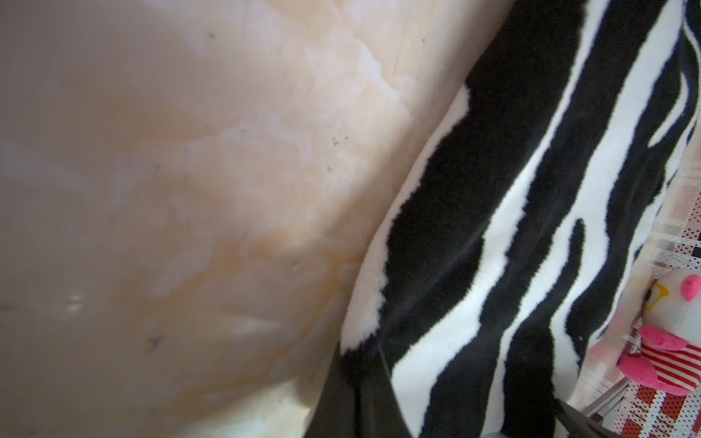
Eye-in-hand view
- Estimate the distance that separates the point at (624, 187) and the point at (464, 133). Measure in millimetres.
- About 161 mm.
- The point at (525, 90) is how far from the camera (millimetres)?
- About 86 mm.
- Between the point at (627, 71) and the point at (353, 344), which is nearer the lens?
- The point at (353, 344).
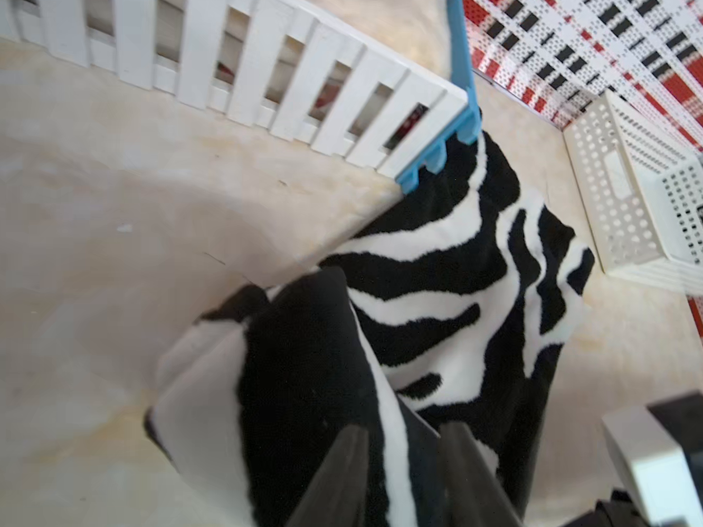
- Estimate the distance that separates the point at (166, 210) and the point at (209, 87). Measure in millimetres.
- About 81 mm.
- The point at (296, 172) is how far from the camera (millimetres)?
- About 280 mm.
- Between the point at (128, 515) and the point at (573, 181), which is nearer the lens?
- The point at (128, 515).
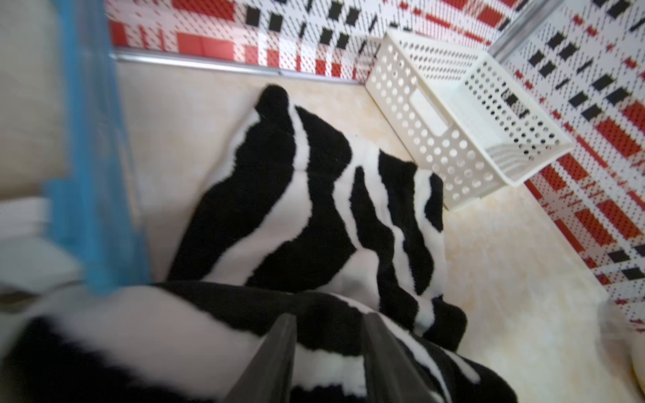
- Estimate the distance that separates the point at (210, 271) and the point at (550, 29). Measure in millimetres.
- About 675 mm.
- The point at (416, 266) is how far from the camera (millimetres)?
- About 237 mm.
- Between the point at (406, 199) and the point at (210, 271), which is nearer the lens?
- The point at (210, 271).
